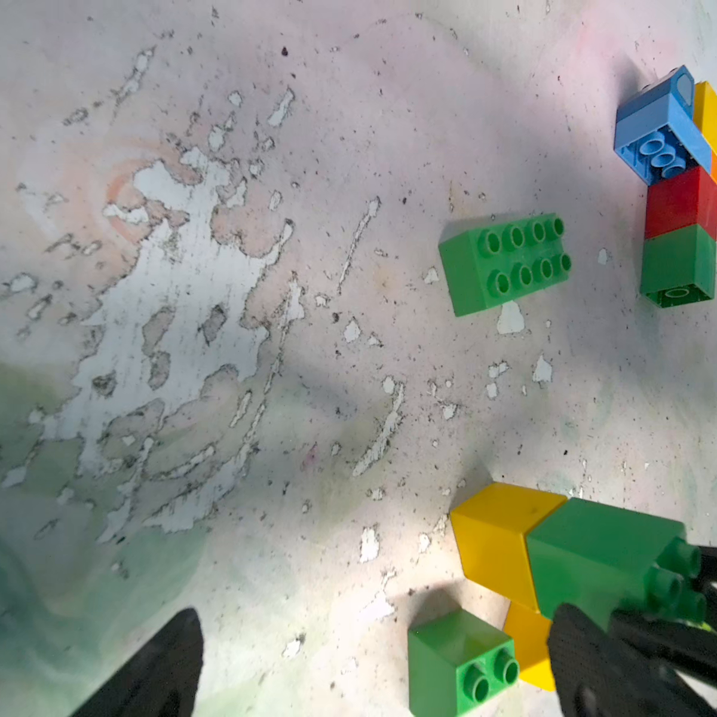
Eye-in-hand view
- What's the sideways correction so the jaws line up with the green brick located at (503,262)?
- right: 2.2 in
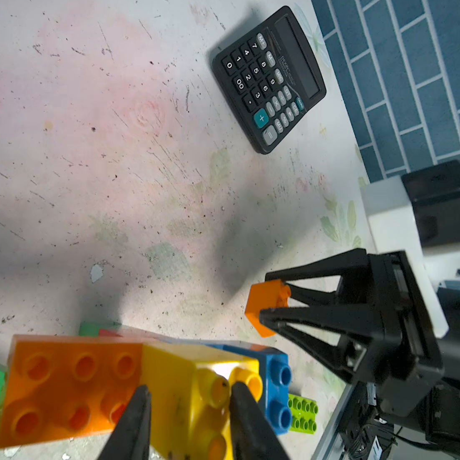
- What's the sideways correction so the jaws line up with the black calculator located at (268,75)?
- right: 3.7 in
